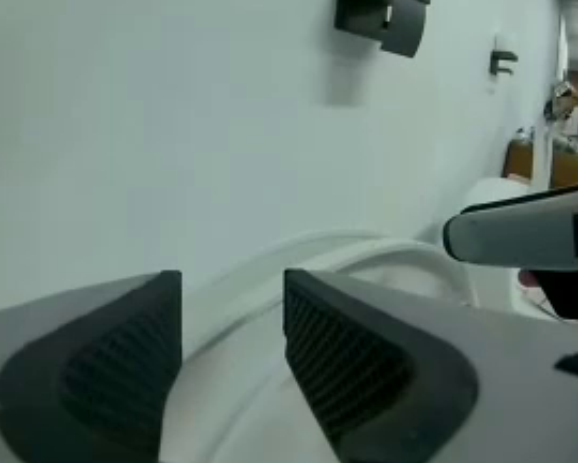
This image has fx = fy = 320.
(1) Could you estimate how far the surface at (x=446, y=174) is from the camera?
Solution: It's roughly 1.155 m from the lens.
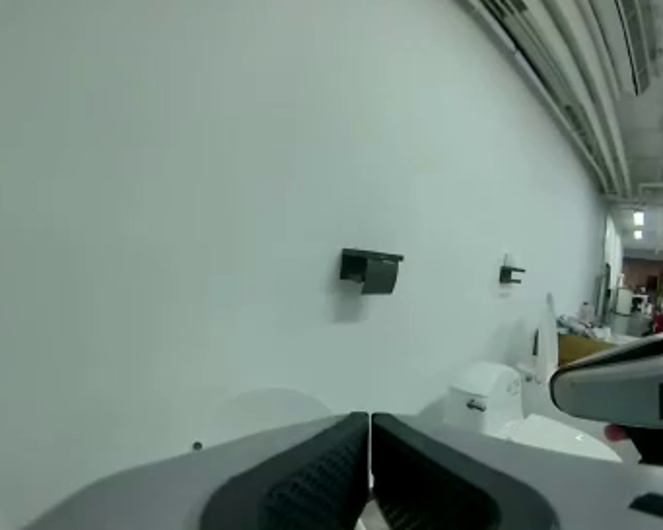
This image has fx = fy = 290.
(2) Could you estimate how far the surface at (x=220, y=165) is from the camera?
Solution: It's roughly 0.677 m from the lens.
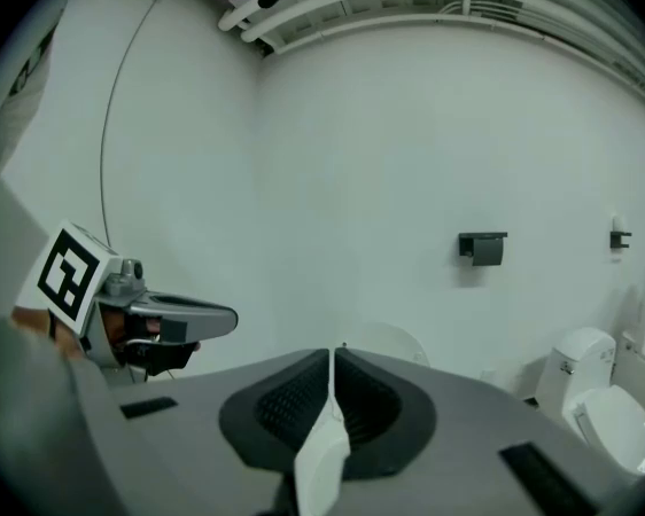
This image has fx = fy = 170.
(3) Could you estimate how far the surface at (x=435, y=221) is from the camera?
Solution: It's roughly 0.641 m from the lens.
